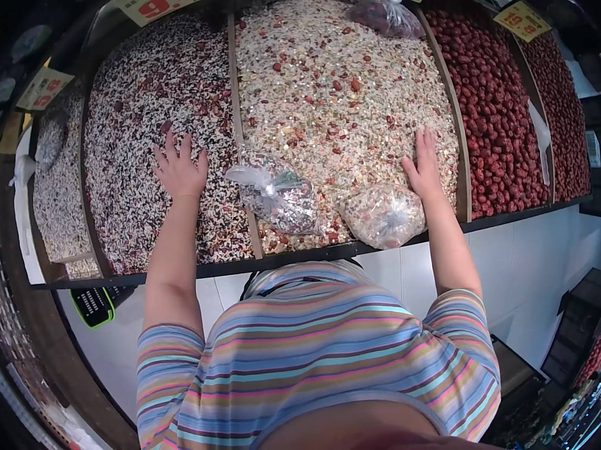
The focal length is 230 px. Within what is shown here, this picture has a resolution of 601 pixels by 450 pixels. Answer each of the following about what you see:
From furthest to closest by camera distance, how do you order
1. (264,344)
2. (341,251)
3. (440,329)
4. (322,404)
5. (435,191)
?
(341,251) → (435,191) → (440,329) → (264,344) → (322,404)

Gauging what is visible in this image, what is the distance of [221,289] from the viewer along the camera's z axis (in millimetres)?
1353

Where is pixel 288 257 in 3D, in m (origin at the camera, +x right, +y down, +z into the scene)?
(-0.026, 0.069, 0.481)

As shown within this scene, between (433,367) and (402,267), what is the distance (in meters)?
1.292

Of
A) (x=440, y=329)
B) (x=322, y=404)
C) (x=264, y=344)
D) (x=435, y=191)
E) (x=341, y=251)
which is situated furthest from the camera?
(x=341, y=251)

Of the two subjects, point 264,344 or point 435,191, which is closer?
point 264,344

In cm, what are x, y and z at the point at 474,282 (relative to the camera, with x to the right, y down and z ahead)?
(31.4, 10.2, 32.0)

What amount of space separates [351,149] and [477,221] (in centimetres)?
38.5

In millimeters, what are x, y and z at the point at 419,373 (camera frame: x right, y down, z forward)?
(113, 141, 166)

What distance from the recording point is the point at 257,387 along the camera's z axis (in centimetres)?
16.9

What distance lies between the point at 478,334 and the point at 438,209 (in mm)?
253

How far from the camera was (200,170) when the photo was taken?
428 millimetres

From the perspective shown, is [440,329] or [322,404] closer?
[322,404]

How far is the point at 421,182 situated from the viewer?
40.8 cm

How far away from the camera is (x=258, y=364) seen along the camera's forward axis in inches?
7.52

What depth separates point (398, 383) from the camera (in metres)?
0.158

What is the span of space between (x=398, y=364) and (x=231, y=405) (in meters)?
0.162

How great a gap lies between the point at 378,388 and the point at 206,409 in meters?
0.155

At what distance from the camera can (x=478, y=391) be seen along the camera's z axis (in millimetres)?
128

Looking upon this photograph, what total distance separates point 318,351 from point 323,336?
20mm

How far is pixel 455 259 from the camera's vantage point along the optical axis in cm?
34.5

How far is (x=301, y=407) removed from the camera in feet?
0.486
